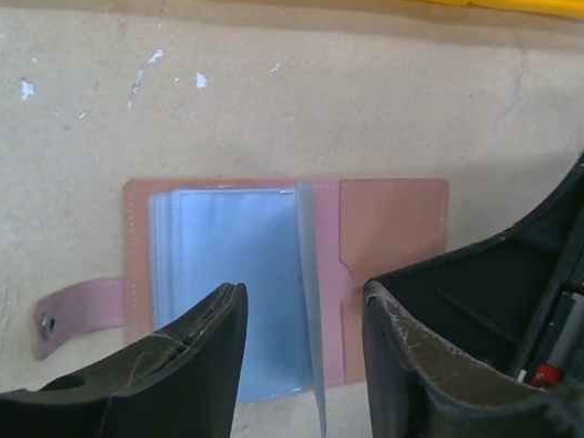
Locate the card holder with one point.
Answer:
(397, 226)

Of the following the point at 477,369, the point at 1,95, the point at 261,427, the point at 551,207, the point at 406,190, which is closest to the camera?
the point at 477,369

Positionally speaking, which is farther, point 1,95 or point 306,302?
point 306,302

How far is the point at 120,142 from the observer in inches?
8.36

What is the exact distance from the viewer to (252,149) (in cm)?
22.9

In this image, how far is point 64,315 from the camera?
0.206m

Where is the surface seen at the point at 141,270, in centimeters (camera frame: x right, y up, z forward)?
(-6.6, -2.3, 21.4)

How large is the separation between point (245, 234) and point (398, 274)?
0.074 metres

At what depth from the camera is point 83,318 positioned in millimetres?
208

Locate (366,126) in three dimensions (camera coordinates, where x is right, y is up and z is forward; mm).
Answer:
(40, 49, 247)

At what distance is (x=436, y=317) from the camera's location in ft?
0.667

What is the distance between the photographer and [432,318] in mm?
205

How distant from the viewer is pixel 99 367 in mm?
83

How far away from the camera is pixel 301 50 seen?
0.777 feet

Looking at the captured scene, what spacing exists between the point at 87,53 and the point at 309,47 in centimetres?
10.2

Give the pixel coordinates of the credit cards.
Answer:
(229, 236)

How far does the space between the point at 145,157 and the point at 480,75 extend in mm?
191

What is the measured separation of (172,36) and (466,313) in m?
0.179

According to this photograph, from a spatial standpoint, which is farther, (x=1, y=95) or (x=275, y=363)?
(x=275, y=363)
